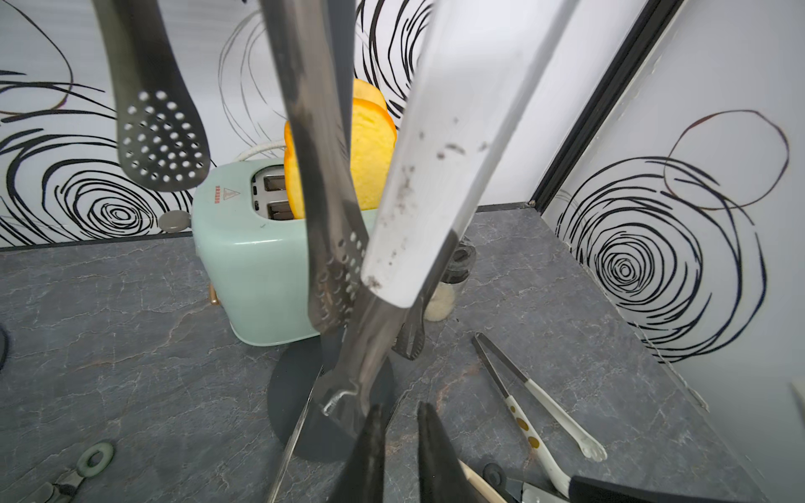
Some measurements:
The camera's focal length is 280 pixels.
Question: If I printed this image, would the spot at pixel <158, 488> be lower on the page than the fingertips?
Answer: Yes.

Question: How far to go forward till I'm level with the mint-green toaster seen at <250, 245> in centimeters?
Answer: Roughly 14.7cm ahead of the tips.

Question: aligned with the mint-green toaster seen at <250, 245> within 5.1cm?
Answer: No

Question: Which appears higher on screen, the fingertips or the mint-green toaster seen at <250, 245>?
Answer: The mint-green toaster seen at <250, 245> is higher in the shot.

